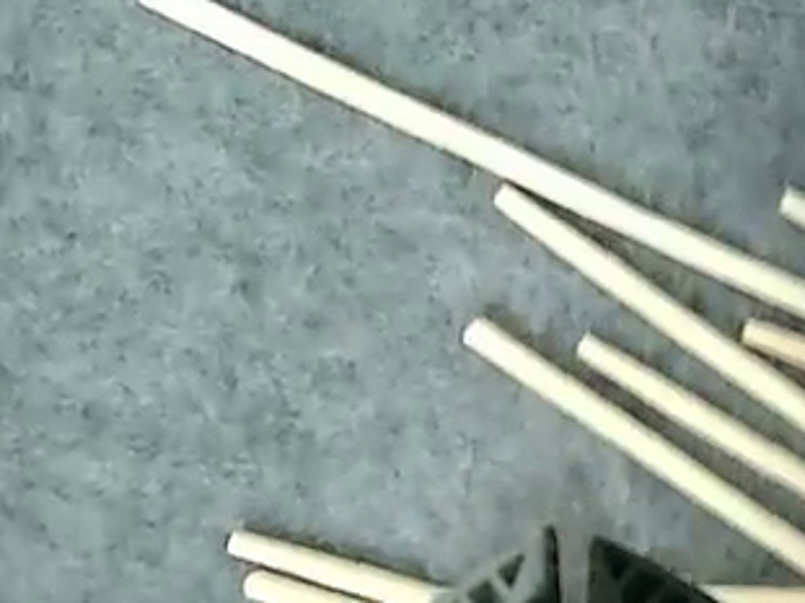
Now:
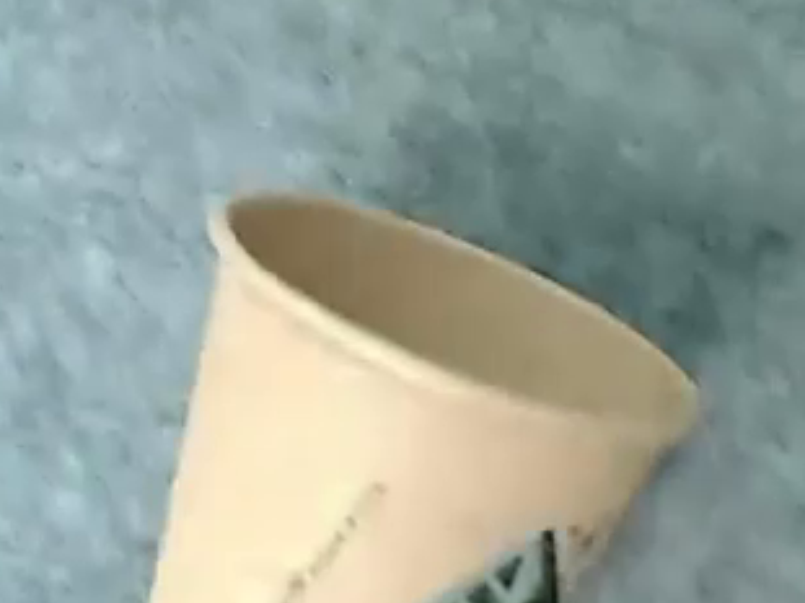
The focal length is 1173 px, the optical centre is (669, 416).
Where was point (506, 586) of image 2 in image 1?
on the gripper
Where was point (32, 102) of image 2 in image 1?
out of view
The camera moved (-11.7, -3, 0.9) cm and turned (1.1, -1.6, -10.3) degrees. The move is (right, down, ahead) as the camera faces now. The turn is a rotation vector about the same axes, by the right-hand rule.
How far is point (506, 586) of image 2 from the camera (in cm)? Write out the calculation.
Same point in image 1: it moves with the camera, so can't triangulate
Estimated depth ~ 12.3 cm
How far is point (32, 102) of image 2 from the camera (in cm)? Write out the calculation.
Same point in image 1: out of view, so can't triangulate
Estimated depth ~ 20.3 cm
